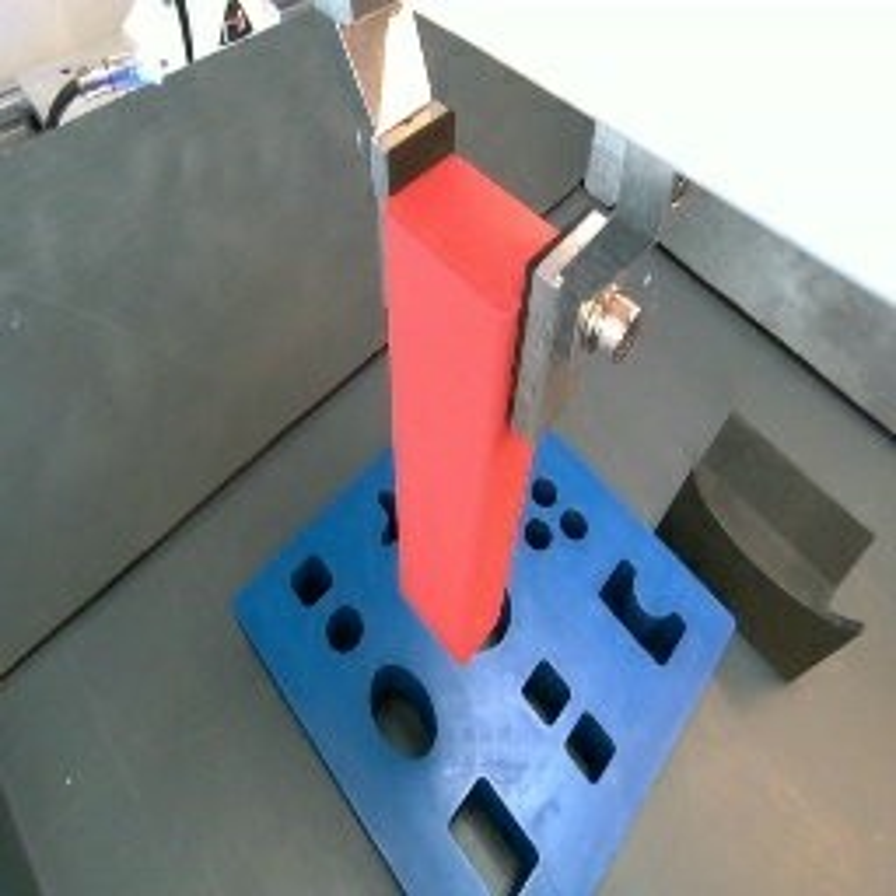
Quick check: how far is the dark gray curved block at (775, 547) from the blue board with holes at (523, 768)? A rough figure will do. about 26 cm
